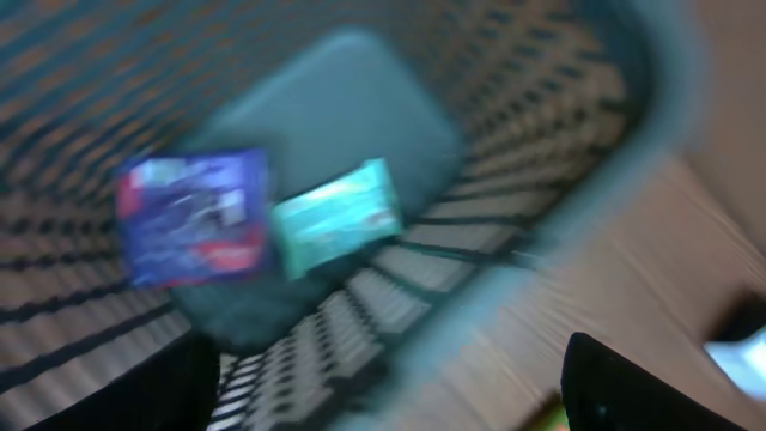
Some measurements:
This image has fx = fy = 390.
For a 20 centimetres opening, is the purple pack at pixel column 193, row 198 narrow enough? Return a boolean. true
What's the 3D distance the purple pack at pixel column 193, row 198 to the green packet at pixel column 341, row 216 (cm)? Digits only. 14.4
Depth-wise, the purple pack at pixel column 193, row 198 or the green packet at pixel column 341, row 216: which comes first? purple pack
